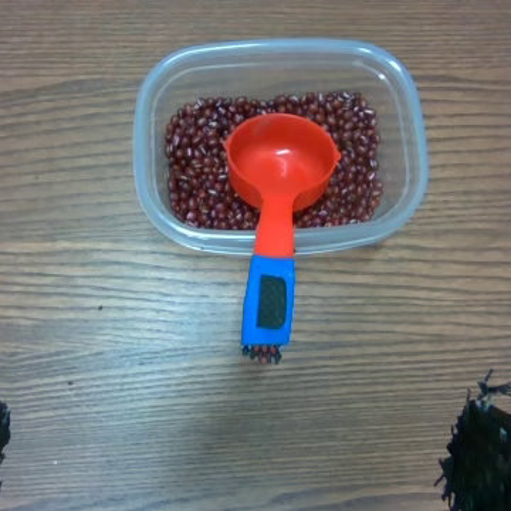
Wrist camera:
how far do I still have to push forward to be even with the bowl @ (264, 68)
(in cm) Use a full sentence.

The fingertips would draw level with the bowl @ (264, 68) after a forward move of 21.9 cm.

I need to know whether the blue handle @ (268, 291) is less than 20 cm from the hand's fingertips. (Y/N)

Y.

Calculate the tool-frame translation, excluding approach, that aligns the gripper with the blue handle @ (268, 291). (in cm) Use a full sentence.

In gripper coordinates, pointing the fingers straight at the blue handle @ (268, 291) calls for a shift of 1.5 cm to the right and 3.6 cm down.

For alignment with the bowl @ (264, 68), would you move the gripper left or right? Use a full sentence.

With respect to the fingers, the bowl @ (264, 68) is located on the right.

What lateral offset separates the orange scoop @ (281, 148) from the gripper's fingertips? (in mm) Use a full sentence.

Compared with the fingertips, the orange scoop @ (281, 148) sits off to the side by 28 mm to the right.

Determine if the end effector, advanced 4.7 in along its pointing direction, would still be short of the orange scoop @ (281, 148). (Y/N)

Y.

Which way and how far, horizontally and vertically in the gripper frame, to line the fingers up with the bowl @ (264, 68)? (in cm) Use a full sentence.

The in-plane displacement from the gripper axis to the bowl @ (264, 68) amounts to 1.6 cm to the right and 5.8 cm up.

